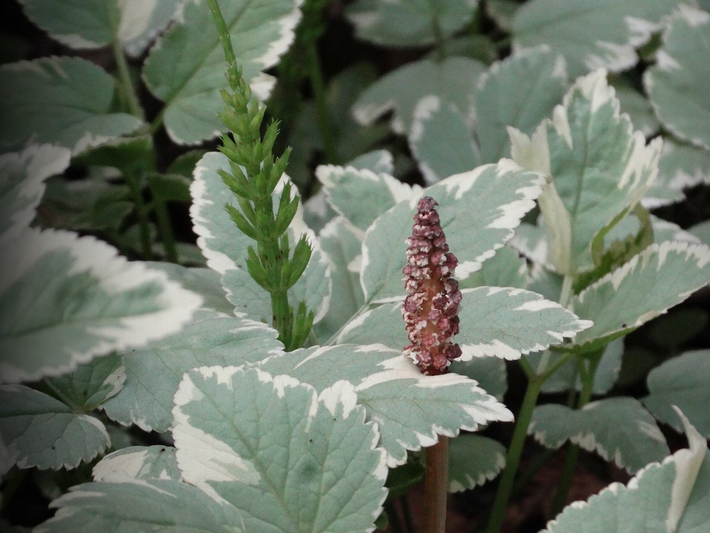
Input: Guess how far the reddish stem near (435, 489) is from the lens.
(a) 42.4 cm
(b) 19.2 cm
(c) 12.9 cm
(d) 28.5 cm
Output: (d)
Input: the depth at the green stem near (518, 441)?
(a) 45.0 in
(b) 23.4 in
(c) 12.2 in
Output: (c)
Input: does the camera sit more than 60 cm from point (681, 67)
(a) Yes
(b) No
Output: (b)
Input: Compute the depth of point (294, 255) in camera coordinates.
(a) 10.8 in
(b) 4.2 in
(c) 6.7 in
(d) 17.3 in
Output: (a)
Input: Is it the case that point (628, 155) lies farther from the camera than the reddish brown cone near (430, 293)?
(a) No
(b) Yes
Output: (b)
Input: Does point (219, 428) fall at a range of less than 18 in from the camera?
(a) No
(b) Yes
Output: (b)
